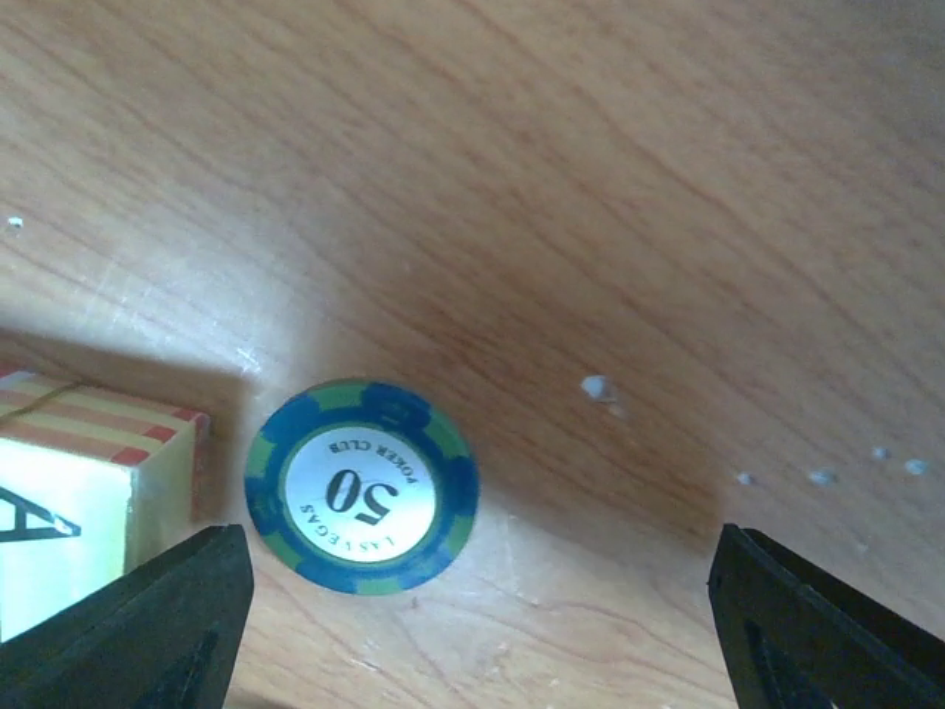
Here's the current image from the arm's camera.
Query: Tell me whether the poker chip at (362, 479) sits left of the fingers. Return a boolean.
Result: True
